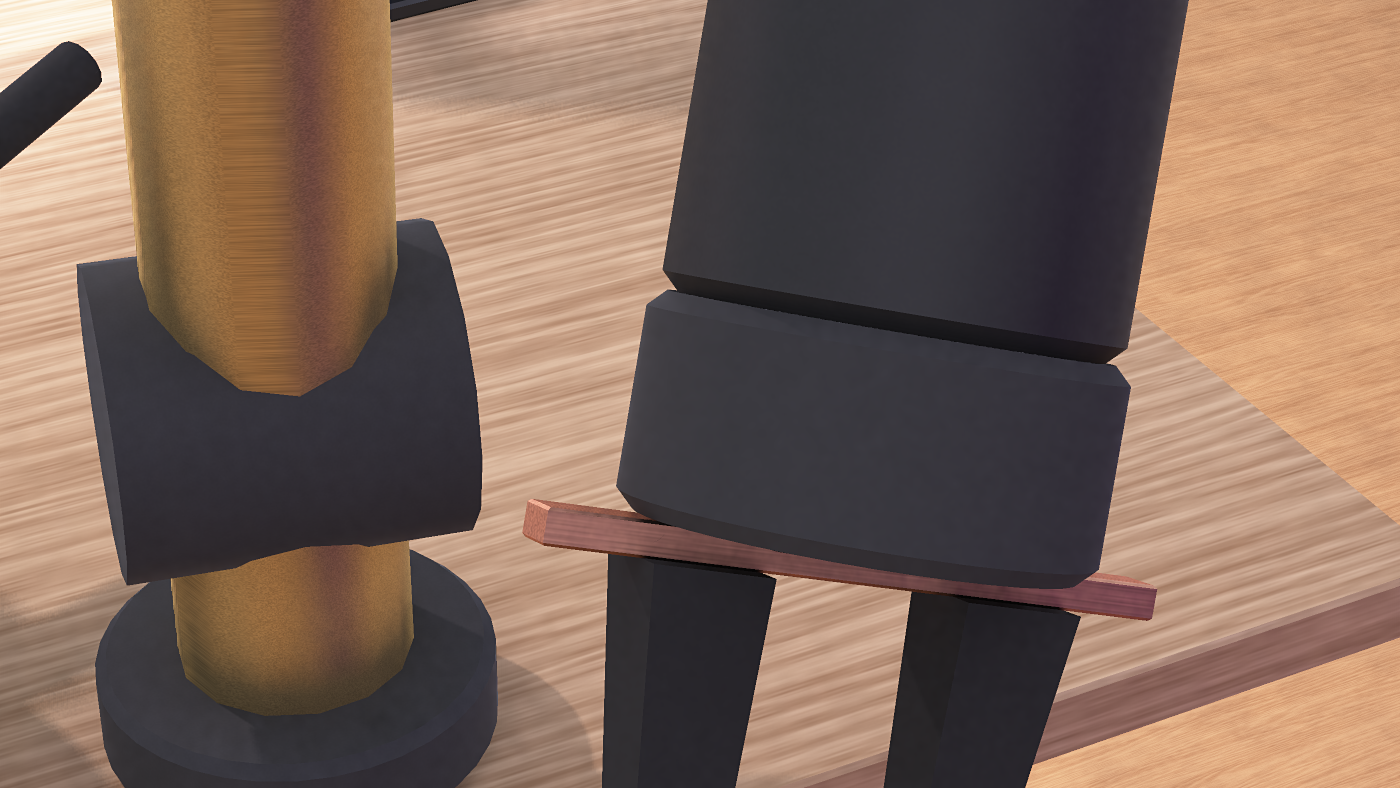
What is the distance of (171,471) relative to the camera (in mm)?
894

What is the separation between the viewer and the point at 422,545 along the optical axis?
3.642ft

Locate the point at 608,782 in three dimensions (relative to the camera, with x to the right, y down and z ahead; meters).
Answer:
(-0.014, 0.061, 0.466)

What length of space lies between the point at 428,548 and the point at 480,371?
124 mm

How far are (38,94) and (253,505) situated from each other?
28.0 centimetres

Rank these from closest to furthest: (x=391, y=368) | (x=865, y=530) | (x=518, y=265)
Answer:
(x=865, y=530), (x=391, y=368), (x=518, y=265)

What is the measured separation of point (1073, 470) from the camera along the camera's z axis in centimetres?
44.5

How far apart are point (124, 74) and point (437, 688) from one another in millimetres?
244

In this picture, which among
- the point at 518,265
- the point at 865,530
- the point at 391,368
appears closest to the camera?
the point at 865,530

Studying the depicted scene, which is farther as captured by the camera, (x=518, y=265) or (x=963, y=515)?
(x=518, y=265)

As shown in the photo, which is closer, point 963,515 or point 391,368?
point 963,515

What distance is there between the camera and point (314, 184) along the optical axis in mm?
856

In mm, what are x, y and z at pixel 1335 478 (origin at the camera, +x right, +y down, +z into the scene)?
(249, 33, 1155)

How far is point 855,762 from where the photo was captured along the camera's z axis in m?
1.008

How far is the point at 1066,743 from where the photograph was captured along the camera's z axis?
1.054 m

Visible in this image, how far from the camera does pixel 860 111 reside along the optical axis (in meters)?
0.433

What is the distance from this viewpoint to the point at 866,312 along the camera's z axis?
0.434m

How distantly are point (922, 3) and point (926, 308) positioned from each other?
0.146ft

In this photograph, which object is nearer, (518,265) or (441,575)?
(441,575)

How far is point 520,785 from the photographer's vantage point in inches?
39.21

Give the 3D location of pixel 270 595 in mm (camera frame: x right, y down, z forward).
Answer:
(-138, 65, 944)

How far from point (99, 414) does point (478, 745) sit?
17.2 centimetres

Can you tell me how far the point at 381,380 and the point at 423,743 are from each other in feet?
0.436
